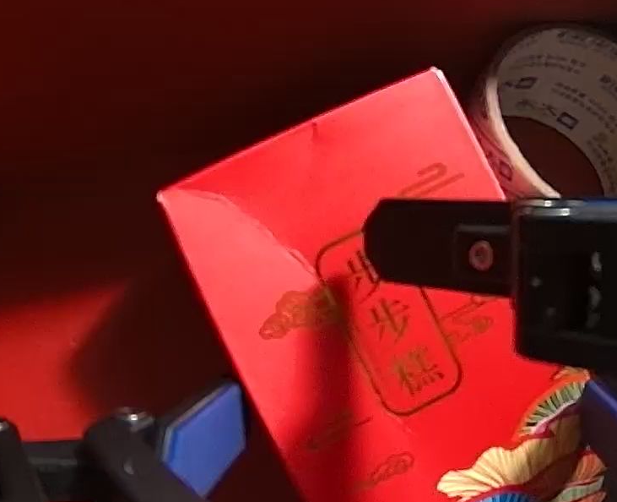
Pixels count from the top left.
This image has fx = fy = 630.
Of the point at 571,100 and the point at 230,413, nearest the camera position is the point at 230,413.
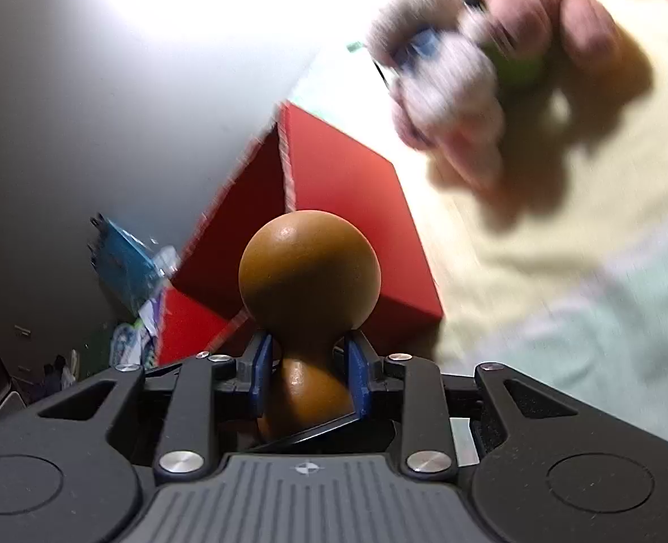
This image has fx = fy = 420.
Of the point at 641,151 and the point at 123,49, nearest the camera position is the point at 641,151.
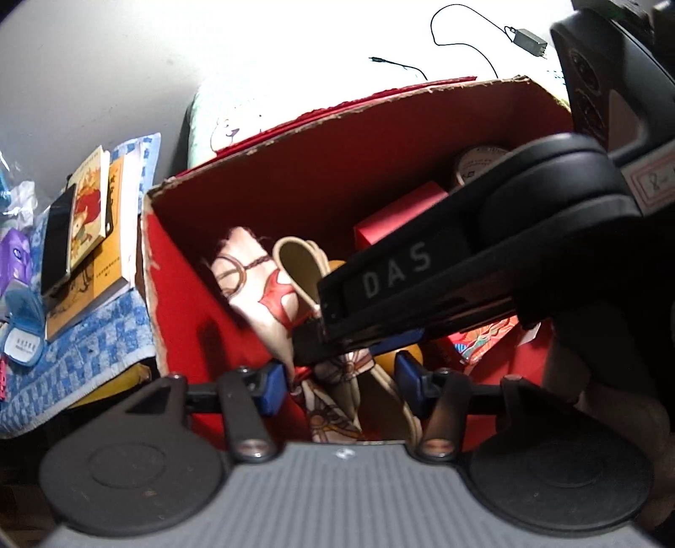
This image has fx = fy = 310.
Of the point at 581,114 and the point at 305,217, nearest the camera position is the point at 581,114.
